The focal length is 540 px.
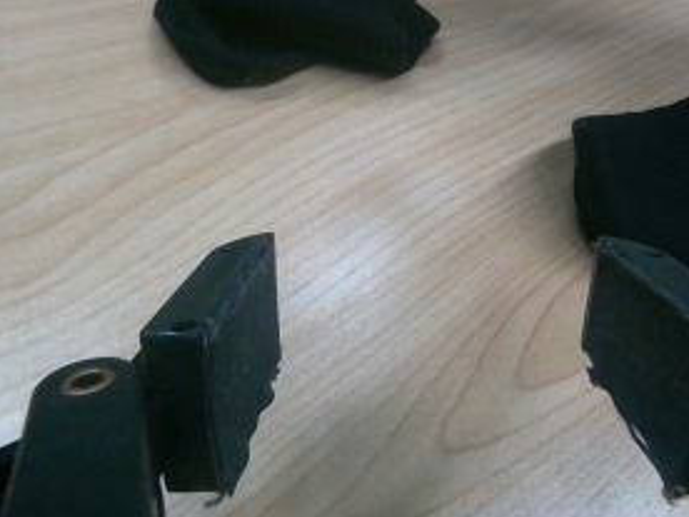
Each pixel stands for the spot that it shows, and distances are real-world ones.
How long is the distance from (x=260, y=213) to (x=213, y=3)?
80 millimetres

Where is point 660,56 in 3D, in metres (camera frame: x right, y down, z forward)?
(0.157, -0.100, 0.256)

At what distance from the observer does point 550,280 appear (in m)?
0.159

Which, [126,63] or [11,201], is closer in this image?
[11,201]

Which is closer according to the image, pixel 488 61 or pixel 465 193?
pixel 465 193

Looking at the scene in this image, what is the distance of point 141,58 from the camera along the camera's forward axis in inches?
7.73

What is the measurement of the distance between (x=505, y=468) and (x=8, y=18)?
219mm

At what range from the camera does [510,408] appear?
0.132 metres

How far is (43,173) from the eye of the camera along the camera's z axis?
159 mm

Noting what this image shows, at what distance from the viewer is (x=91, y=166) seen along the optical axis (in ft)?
0.534

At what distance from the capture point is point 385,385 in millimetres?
132

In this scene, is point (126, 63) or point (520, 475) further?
point (126, 63)

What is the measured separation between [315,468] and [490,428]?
0.141ft

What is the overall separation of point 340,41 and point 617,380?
153mm

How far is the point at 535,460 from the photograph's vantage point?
12.5cm

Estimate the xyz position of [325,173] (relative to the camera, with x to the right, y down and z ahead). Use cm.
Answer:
(-0.6, -2.7, 17.4)

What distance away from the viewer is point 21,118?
170mm

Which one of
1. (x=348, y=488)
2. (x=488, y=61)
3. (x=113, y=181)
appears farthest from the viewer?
(x=488, y=61)

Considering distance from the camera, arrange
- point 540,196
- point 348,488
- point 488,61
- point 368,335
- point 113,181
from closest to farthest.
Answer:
point 348,488 < point 368,335 < point 113,181 < point 540,196 < point 488,61

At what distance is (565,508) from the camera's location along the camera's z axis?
0.391ft

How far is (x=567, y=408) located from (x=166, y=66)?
0.172 metres

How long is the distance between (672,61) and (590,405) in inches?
8.15

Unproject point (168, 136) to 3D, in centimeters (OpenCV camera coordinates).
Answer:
(-5.5, -3.8, 17.5)
